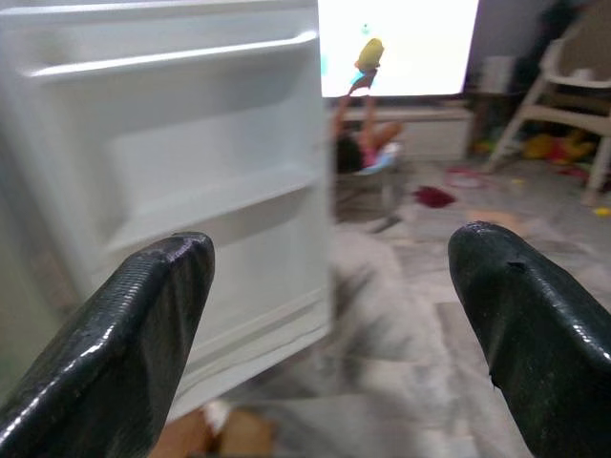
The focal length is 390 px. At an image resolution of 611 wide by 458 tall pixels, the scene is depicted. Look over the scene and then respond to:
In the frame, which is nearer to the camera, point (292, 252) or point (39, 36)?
point (39, 36)

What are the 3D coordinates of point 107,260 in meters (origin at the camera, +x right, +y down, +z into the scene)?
(-0.270, 0.042, 0.520)

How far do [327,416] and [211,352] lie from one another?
1.241ft

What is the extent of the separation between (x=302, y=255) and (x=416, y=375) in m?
0.52

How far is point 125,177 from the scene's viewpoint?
0.53 m

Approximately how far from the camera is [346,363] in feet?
3.45

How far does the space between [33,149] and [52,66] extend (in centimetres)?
9.3

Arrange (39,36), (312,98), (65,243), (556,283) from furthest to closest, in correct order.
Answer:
(312,98) → (65,243) → (39,36) → (556,283)

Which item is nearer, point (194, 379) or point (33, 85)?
point (33, 85)

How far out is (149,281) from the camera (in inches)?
2.74

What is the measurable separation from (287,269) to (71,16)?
52.7 centimetres

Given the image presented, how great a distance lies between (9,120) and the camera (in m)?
0.41

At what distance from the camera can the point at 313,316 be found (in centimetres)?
80.5

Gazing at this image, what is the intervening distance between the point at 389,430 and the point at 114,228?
0.76m

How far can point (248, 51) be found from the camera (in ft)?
1.71

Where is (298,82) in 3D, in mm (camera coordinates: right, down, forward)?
(-15, -229, 603)

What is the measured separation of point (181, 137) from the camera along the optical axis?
1.801 ft

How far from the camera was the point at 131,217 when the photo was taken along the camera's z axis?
0.55 metres

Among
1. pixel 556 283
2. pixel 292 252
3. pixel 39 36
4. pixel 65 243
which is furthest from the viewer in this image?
pixel 292 252

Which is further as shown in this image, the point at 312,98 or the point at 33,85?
the point at 312,98

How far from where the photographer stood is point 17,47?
1.283 ft

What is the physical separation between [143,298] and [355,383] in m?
1.02

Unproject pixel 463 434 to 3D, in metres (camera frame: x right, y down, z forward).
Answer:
(0.362, 0.479, 0.893)
